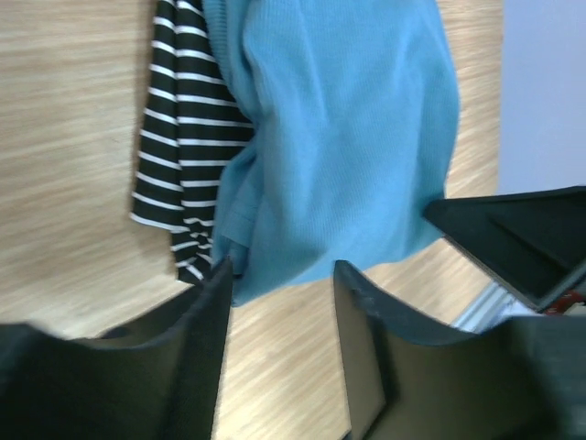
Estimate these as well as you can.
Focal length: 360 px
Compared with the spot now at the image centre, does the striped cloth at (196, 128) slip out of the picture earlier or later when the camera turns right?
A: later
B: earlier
B: earlier

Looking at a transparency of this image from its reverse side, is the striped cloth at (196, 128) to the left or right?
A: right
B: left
A: right

